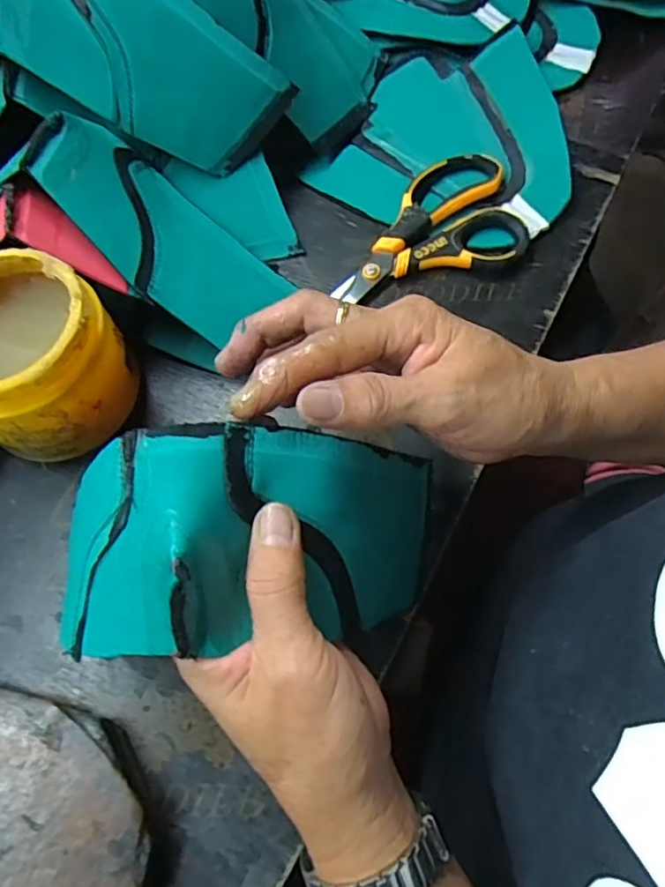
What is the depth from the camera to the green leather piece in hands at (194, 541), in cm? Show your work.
Edge pixels: (70, 534), (425, 534)
True span parallel to the image plane ≈ 14.8 cm
Span in the image = 425 - 70 = 355 px
Focal length ≈ 600 px
Depth = focal length · true span / span in the image = 600 · 14.8 / 355 = 25.0 cm
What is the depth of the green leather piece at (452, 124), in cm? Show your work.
Edge pixels: (301, 176), (571, 174)
True span parallel to the image plane ≈ 19.9 cm
Span in the image = √((571 - 301)² + (176 - 174)²) = 270 px
Depth = focal length · true span / span in the image = 600 · 19.9 / 270 = 44.2 cm
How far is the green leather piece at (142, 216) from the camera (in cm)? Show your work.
Edge pixels: (42, 123), (260, 308)
True span parallel to the image plane ≈ 17.6 cm
Span in the image = √((260 - 42)² + (308 - 123)²) = 286 px
Depth = focal length · true span / span in the image = 600 · 17.6 / 286 = 36.9 cm
